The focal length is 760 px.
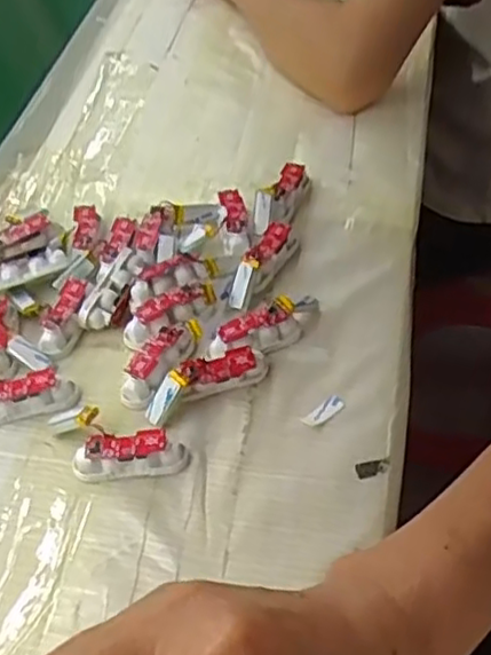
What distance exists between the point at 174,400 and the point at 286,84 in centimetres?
37.0

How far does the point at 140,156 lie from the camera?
0.628 meters

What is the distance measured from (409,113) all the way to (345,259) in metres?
0.197

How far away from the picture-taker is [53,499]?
41.0 centimetres

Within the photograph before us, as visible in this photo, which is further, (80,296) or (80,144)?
(80,144)

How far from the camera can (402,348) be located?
47.7 cm

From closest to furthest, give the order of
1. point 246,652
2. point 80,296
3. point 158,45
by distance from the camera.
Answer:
point 246,652
point 80,296
point 158,45

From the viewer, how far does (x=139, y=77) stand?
2.371ft

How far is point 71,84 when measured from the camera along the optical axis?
70.9 centimetres

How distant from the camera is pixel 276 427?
17.12 inches

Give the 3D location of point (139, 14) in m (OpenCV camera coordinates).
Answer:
(-0.104, -0.303, 0.787)

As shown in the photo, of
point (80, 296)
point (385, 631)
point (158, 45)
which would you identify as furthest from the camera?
point (158, 45)

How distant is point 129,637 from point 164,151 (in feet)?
1.609

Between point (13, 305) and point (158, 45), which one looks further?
point (158, 45)

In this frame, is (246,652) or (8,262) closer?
(246,652)

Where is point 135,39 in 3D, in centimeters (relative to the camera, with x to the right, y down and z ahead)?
(-10.4, -27.0, 75.8)

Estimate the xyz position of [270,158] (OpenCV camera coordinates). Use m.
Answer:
(0.020, -0.130, 0.613)

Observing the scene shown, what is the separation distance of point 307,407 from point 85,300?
0.161 meters

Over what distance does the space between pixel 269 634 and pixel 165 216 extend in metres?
0.393

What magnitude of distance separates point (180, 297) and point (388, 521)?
0.636 ft

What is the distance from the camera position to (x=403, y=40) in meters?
0.666

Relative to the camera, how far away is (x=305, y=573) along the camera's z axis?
37.0 cm

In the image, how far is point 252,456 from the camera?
42.2 centimetres
